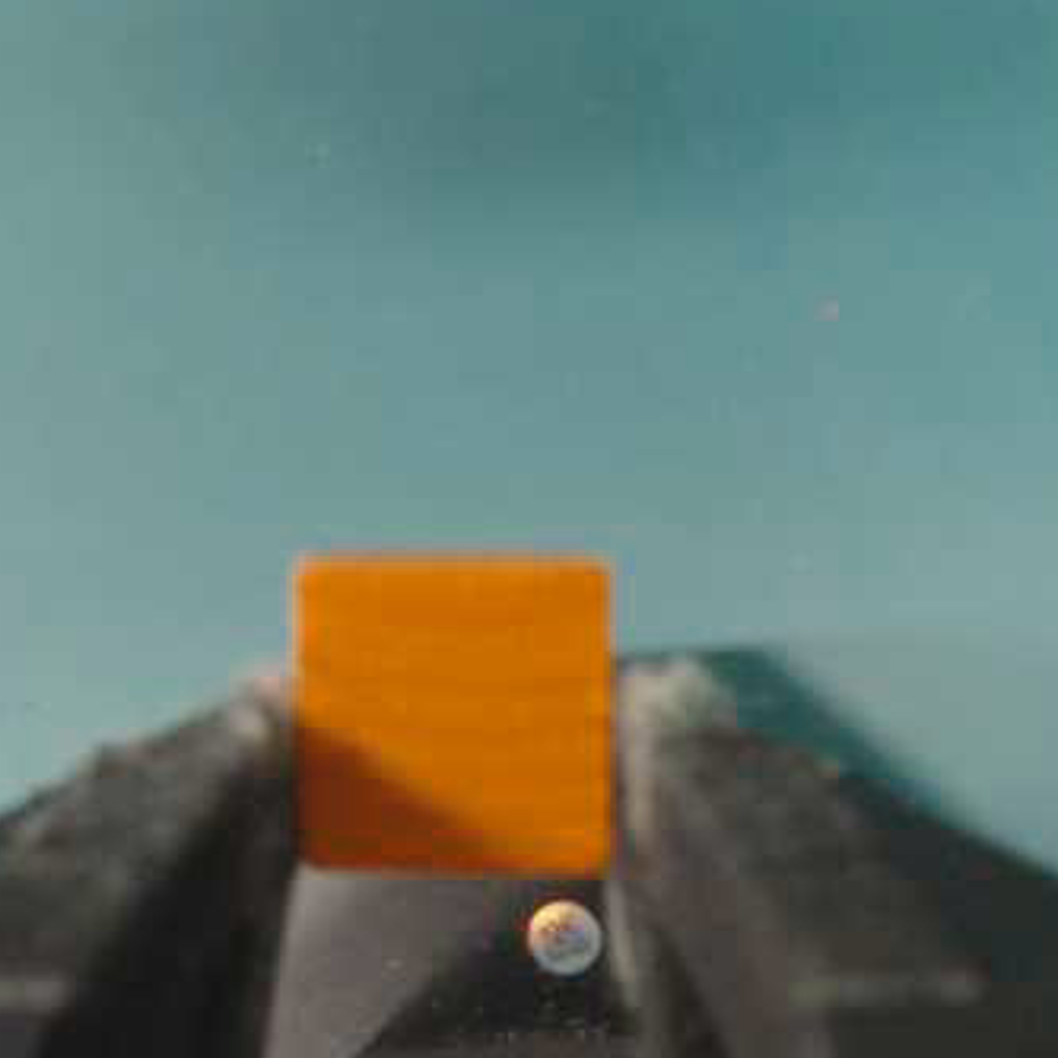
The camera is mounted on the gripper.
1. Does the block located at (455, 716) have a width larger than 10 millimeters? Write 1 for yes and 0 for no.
1
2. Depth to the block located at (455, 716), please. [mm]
Approx. 152 millimeters
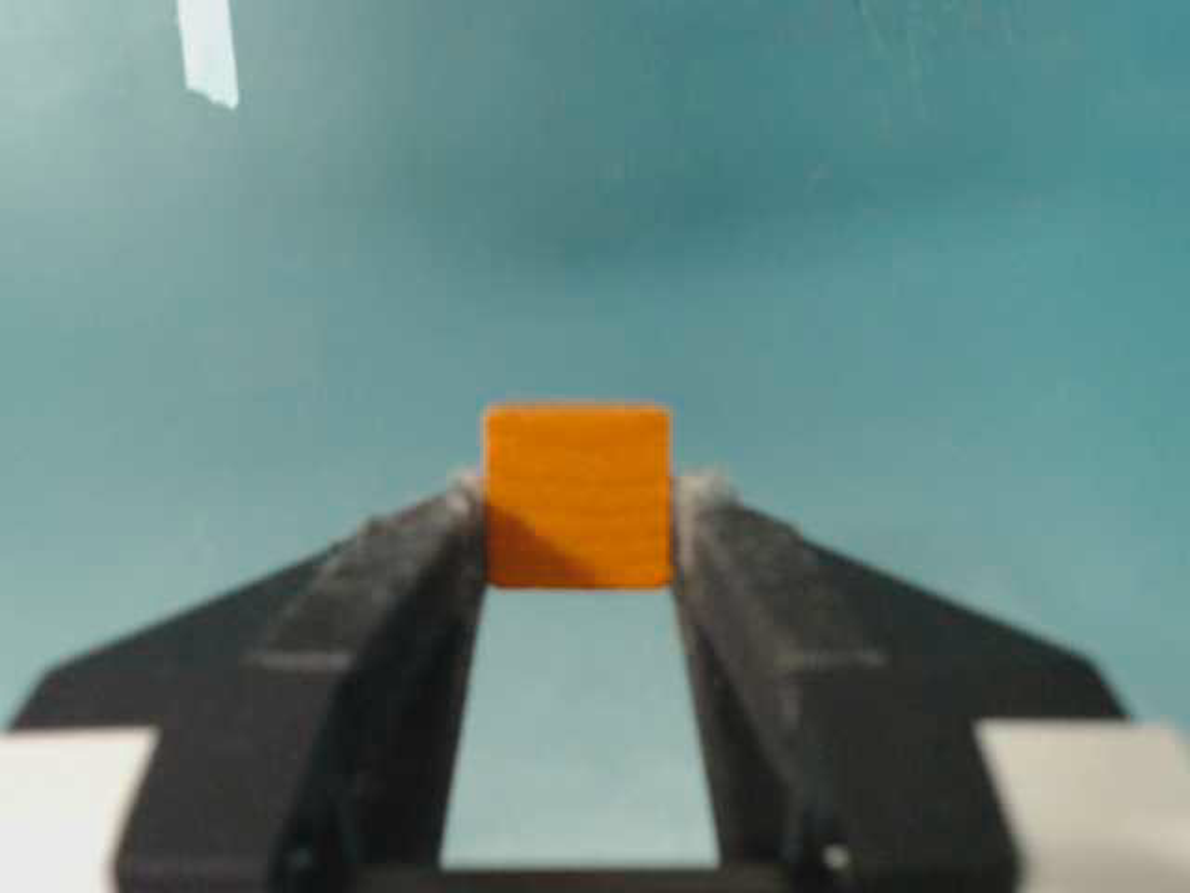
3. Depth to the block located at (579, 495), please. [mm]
Approx. 152 millimeters
